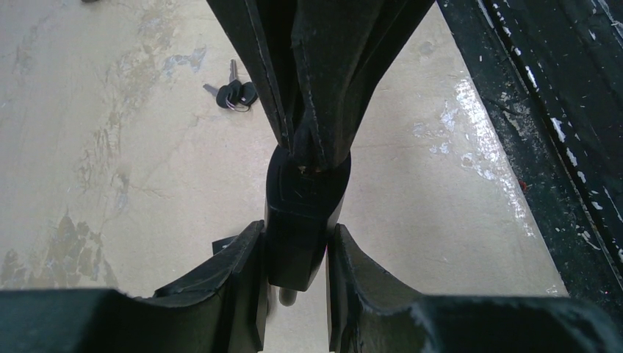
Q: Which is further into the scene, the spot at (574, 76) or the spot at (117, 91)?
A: spot at (117, 91)
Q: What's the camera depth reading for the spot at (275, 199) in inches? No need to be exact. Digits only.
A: 4
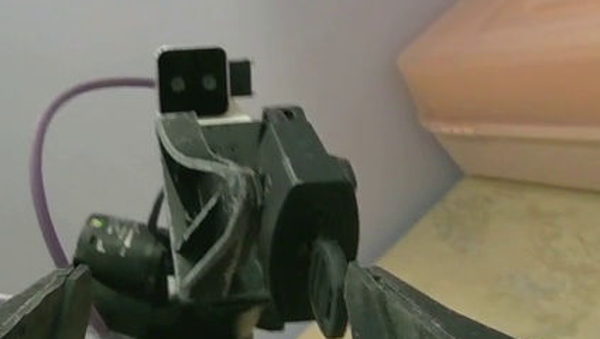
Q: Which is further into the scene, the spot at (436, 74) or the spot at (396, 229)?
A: spot at (396, 229)
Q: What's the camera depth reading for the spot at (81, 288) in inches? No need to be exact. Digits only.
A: 6
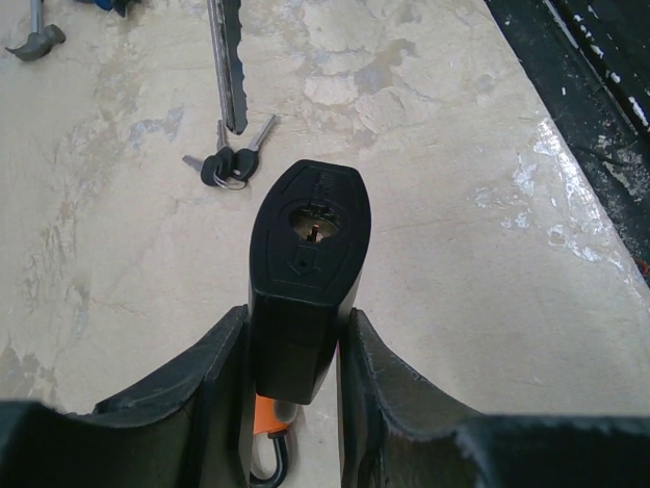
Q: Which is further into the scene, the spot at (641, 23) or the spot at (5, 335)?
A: spot at (5, 335)
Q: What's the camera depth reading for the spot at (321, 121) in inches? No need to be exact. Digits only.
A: 12
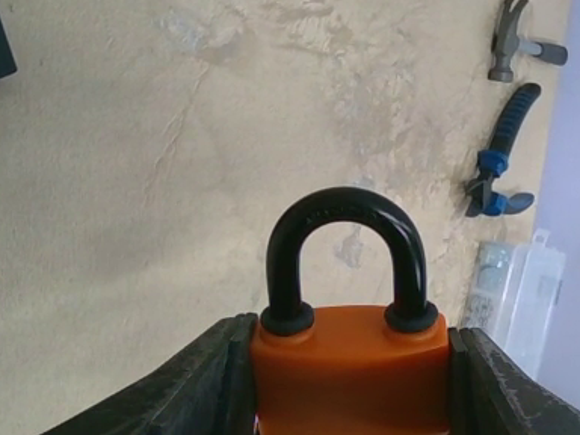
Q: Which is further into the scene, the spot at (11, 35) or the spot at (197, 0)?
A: spot at (197, 0)
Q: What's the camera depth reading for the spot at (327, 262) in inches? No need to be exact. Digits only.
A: 15
